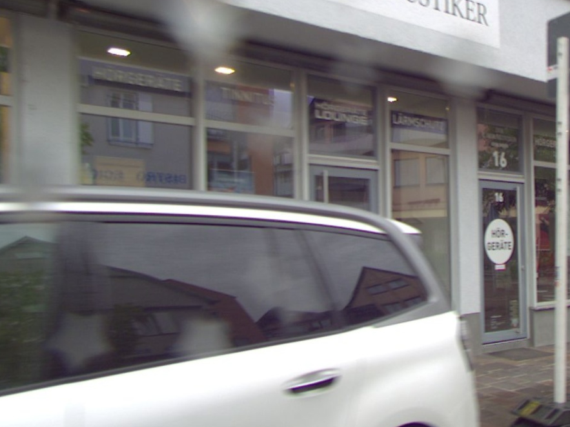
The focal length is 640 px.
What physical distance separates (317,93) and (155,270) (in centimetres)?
643

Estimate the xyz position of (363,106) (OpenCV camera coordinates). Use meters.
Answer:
(1.08, -1.40, 8.68)

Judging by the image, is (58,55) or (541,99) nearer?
(58,55)

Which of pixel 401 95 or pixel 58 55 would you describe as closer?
pixel 58 55

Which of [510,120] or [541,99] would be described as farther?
[510,120]

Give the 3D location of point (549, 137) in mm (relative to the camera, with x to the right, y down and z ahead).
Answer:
(3916, -1098, 9176)

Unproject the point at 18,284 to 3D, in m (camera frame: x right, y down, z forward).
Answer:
(-0.74, 0.19, 1.88)

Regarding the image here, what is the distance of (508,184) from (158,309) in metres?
6.33

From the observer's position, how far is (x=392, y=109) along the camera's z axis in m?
9.00

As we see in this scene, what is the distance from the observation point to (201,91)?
616 cm

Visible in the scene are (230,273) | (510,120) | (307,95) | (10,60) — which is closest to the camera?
(230,273)

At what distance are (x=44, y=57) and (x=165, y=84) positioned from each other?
1054 mm

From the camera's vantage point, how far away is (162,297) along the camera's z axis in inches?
145

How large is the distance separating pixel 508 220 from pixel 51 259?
25.2ft

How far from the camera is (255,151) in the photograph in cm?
999

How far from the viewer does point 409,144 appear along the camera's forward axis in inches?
302

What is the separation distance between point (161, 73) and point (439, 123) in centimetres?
361

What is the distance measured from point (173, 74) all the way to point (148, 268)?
419cm

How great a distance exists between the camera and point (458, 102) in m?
8.09

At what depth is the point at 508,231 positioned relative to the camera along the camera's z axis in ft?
28.3

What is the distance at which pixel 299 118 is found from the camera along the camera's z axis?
6.85 metres

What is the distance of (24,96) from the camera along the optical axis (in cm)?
542

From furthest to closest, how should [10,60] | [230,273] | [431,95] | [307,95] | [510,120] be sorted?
[510,120]
[431,95]
[307,95]
[10,60]
[230,273]
